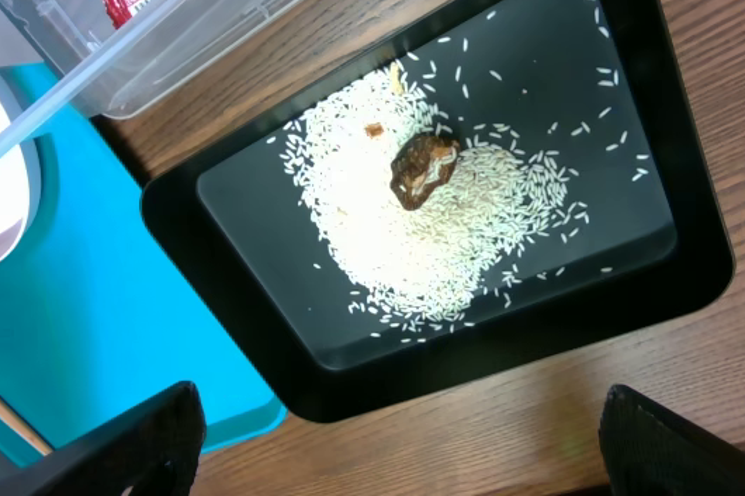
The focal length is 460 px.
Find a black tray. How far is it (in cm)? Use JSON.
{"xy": [221, 201], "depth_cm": 28.4}
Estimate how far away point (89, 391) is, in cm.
38.0
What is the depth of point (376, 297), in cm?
29.8
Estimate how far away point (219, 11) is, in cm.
22.9
